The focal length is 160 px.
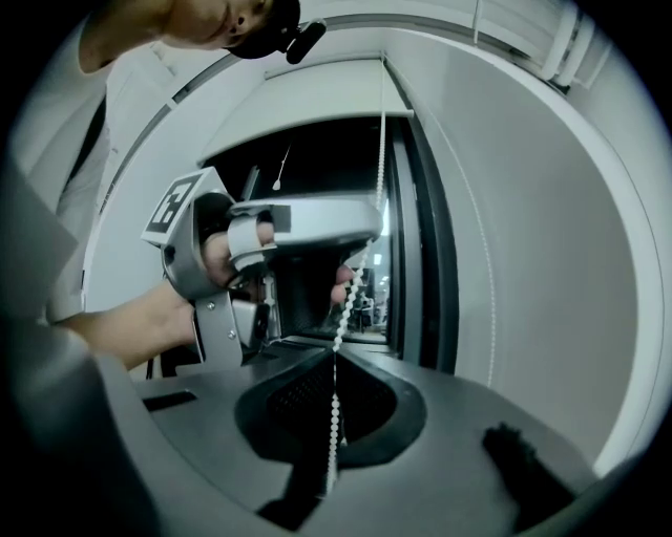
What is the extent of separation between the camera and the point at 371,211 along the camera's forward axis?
0.117 meters

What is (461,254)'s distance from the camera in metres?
0.211

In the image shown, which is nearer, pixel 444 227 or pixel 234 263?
pixel 234 263

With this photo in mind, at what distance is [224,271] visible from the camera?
11.3 centimetres

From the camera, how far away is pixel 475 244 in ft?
0.577

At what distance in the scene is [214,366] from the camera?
0.337ft

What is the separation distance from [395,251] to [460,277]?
0.150m

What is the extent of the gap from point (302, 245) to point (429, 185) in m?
0.291

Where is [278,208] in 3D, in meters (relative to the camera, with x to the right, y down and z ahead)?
(-0.042, -0.045, 0.107)

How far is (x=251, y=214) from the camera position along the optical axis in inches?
4.29

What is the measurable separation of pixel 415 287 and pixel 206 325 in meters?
0.293

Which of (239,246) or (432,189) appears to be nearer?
(239,246)

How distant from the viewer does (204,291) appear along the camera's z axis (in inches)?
3.96

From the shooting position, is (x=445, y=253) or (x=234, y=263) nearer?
(x=234, y=263)

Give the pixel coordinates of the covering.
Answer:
(306,94)

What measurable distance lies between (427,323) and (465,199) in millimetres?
212

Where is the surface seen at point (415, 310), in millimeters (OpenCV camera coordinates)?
(137, 73, 256)

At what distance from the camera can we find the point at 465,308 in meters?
0.191
